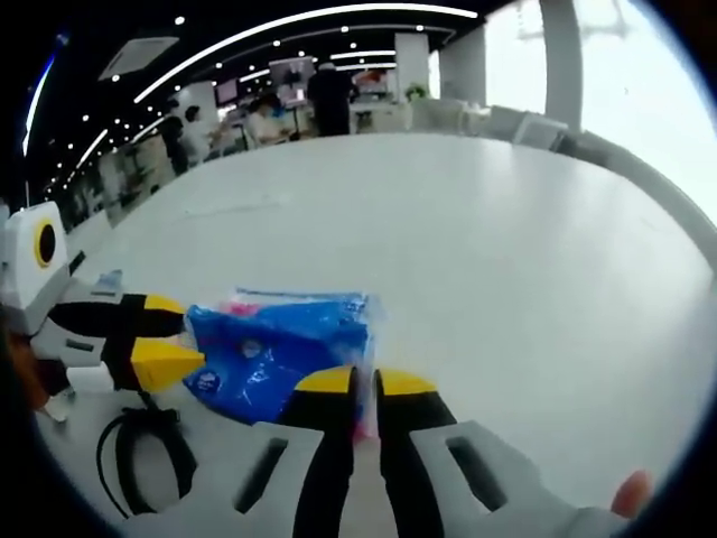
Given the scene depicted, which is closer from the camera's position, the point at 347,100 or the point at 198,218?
the point at 198,218

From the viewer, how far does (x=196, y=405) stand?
0.375 ft

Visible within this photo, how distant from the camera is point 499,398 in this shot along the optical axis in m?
0.111

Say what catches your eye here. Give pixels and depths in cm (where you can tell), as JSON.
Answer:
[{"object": "black looped cable", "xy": [134, 454]}, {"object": "packet", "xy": [280, 353], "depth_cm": 13.3}, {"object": "tabletop", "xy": [471, 235], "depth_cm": 24.5}]

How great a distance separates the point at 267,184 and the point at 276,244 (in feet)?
0.818

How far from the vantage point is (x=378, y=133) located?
81.9 centimetres

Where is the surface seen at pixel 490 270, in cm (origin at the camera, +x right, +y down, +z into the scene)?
(11.8, 0.6, 19.9)

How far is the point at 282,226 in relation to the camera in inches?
11.41

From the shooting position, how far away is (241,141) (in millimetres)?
2941

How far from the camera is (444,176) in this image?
395 millimetres

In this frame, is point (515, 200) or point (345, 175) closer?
point (515, 200)

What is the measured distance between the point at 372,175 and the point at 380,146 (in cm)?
27.2

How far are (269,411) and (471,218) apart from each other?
0.289 meters

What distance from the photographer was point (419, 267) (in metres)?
0.211

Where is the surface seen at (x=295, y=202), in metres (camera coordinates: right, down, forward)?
(-0.106, -0.095, 0.348)

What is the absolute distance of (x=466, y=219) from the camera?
0.898ft

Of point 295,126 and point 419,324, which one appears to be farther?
point 295,126

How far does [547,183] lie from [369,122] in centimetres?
275.1
